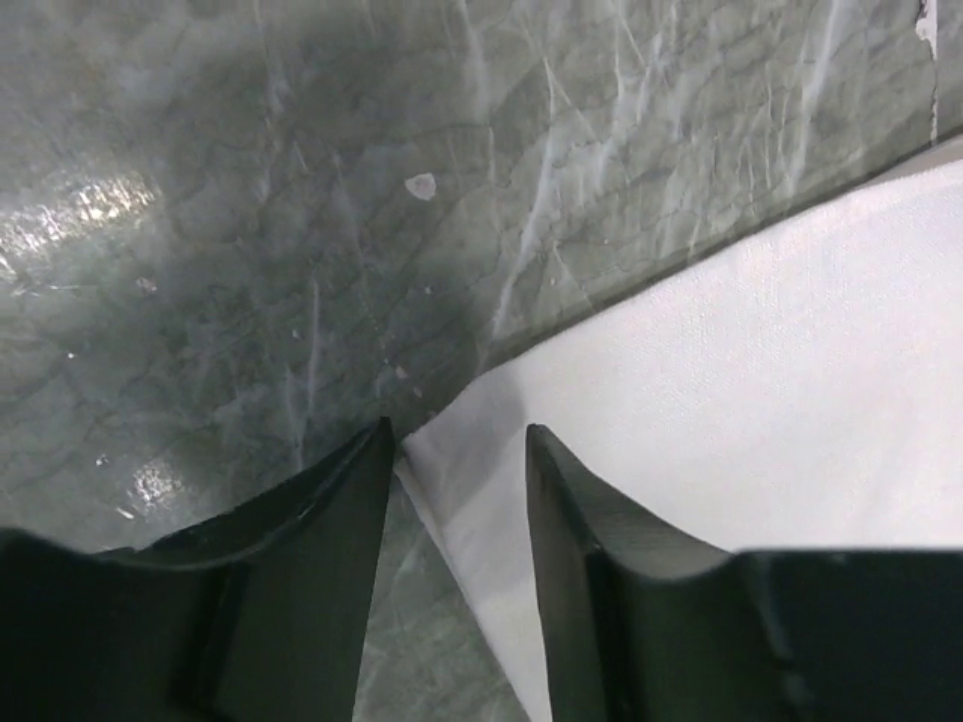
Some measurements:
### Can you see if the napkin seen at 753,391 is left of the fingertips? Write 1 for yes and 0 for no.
0

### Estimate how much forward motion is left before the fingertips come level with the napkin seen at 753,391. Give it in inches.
1.7 in

